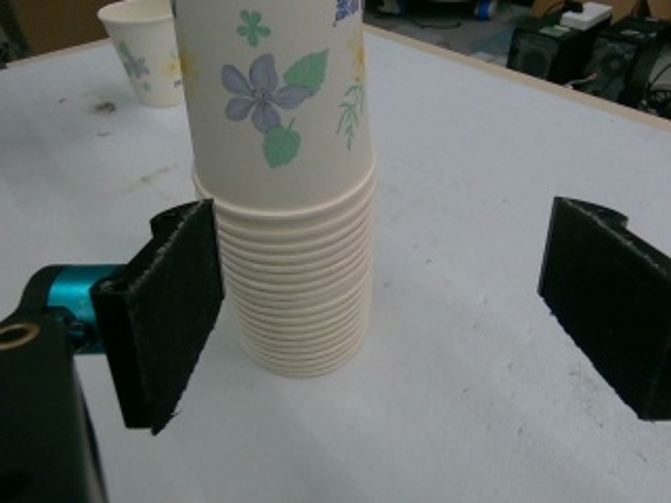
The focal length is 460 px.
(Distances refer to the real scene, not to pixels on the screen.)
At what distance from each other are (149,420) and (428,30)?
2.730 m

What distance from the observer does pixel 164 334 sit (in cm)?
7.9

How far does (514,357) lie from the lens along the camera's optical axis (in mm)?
227

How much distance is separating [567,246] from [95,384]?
0.217 m

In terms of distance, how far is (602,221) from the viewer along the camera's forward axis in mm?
88

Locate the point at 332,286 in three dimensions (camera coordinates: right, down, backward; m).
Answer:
(-0.001, 0.014, -0.184)

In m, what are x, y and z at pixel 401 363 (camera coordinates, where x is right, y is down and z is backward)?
(0.033, 0.056, -0.227)

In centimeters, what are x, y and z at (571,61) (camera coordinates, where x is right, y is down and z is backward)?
(77.9, -62.7, -147.6)

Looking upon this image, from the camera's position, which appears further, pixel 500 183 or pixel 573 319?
pixel 500 183

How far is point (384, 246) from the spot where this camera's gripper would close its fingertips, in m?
0.178

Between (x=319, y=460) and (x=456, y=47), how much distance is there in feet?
7.946

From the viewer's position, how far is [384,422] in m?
0.205

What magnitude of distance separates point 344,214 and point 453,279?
12.6 cm

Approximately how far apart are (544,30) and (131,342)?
1.678 m

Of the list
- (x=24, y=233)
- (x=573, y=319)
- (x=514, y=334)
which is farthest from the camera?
(x=24, y=233)

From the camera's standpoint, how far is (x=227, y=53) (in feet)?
0.406

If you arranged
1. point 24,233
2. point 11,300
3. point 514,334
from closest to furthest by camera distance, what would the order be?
point 514,334, point 11,300, point 24,233

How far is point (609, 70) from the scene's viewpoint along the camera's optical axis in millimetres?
1485

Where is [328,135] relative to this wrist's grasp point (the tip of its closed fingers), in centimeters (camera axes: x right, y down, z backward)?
(-1.4, -4.3, -3.0)

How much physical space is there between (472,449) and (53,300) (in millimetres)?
174

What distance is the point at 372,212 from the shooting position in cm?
18.5

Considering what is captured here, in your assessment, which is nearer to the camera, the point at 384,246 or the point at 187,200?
the point at 384,246

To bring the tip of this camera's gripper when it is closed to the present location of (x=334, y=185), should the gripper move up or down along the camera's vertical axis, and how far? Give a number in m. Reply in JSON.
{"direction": "up", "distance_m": 0.029}

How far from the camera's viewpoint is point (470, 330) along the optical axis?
0.241 meters

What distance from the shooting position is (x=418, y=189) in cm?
33.4

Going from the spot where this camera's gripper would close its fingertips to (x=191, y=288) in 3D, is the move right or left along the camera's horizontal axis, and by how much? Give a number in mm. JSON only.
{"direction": "left", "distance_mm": 40}

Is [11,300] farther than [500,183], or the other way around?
[500,183]
